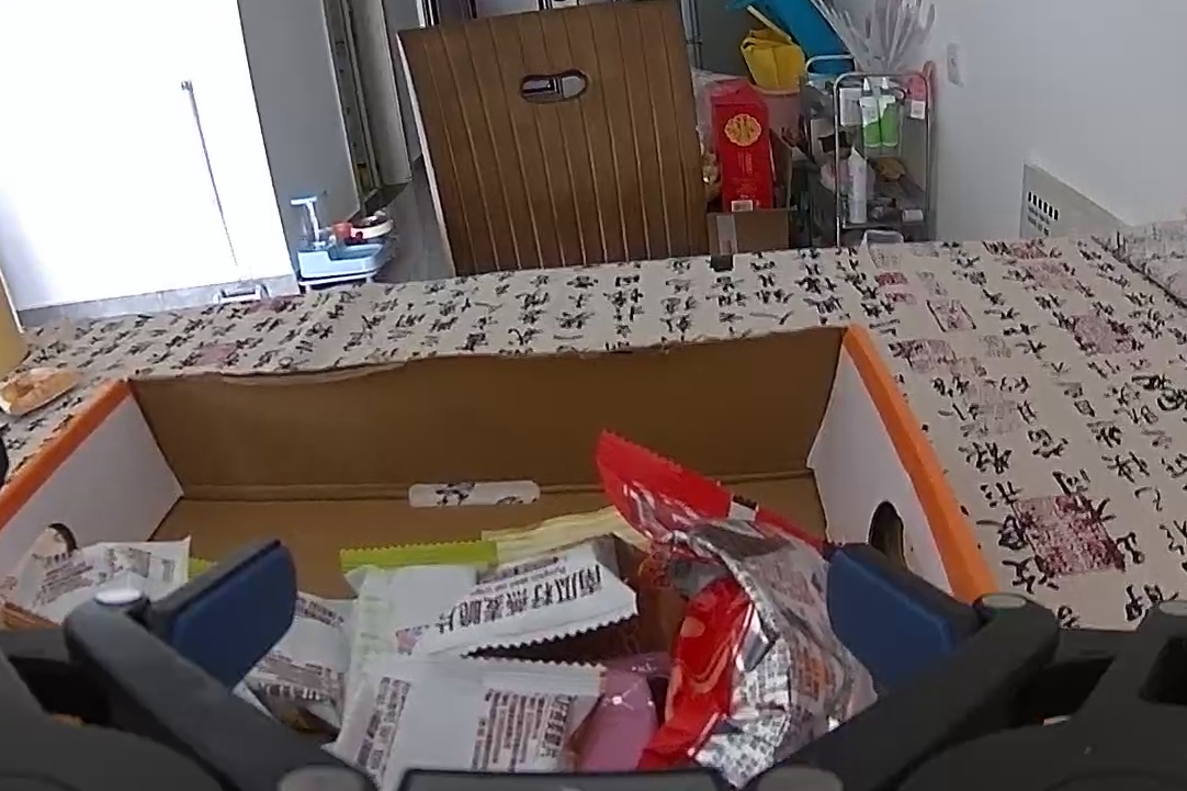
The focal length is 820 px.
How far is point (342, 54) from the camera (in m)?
3.348
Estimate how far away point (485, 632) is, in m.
0.207
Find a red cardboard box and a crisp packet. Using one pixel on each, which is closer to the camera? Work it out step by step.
Red cardboard box: pixel (735, 106), depth ≈ 174.8 cm
Crisp packet: pixel (466, 715), depth ≈ 17.2 cm
Depths: 17.2 < 174.8
Closer to the camera: crisp packet
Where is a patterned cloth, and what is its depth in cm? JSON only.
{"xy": [1125, 463], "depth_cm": 30.1}
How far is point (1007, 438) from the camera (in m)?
0.335
